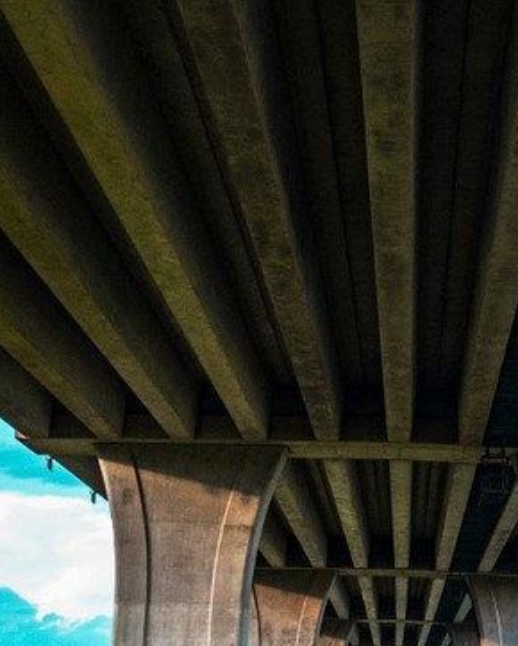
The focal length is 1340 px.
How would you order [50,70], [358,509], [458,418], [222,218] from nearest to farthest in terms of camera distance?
[50,70]
[222,218]
[458,418]
[358,509]

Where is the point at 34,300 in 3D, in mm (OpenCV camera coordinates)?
(-3380, -309, 20903)

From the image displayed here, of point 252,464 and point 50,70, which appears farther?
point 252,464

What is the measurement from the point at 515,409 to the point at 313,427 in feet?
13.1

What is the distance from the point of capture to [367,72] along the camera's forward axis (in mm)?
12379

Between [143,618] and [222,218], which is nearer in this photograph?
[222,218]

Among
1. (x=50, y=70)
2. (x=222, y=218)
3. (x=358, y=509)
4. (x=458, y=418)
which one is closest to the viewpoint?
(x=50, y=70)

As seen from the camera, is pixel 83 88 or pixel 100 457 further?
pixel 100 457

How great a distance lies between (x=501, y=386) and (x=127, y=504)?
8.81 m

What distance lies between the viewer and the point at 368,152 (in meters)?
13.8

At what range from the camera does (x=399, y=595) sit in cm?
5355

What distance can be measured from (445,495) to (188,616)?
10010mm

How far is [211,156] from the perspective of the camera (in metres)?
16.3

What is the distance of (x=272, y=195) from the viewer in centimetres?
1553

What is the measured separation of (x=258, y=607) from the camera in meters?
46.4

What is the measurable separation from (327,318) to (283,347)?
222 cm

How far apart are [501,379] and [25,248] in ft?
30.8

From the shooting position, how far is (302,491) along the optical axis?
117ft

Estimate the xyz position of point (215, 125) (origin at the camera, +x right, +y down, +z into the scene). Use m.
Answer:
(-0.46, -2.12, 14.95)

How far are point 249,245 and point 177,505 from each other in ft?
33.0

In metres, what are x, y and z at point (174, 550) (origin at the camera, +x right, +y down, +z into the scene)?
(-1.76, 4.74, 27.85)

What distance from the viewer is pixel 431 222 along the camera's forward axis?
18176 mm

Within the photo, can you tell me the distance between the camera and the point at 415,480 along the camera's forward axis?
3510 cm
